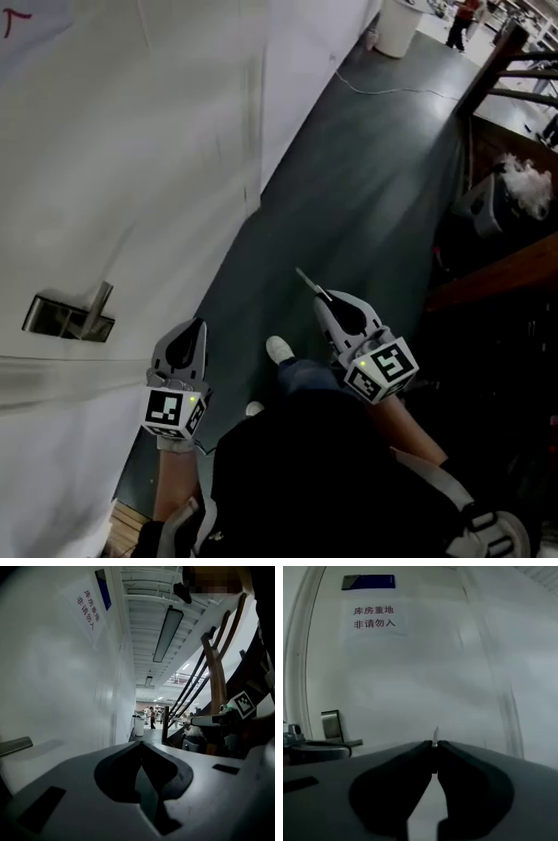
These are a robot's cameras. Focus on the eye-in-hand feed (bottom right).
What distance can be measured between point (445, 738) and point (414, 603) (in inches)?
28.59

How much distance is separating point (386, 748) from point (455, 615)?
788 millimetres

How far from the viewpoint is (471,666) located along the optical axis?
2.134ft

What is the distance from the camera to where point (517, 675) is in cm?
72.5

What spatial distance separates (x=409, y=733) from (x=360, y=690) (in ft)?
0.91

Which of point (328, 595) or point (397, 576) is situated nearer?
point (328, 595)

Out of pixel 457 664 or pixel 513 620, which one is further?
pixel 513 620

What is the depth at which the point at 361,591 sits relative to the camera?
1.713 ft

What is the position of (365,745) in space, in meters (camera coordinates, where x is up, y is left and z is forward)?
(-0.176, 0.227, 0.532)

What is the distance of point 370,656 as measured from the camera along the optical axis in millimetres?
544

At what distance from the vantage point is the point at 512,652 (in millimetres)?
728

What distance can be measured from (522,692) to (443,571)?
1044 millimetres

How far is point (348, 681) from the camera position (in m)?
0.52

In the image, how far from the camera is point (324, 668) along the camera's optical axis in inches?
19.65

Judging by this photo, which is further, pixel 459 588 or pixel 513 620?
pixel 513 620

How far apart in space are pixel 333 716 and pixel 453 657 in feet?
2.01

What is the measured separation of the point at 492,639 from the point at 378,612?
0.70 m

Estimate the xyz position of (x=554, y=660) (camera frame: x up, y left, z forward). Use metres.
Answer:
(0.389, -1.381, 0.891)

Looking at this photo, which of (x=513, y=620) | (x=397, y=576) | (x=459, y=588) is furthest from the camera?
(x=513, y=620)

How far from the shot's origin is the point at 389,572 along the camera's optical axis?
55.0 cm

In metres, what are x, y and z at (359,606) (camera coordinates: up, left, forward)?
(0.465, 0.324, 0.524)

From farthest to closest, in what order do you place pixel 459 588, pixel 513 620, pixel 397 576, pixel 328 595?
pixel 513 620, pixel 459 588, pixel 397 576, pixel 328 595

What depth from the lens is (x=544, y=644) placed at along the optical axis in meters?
0.86
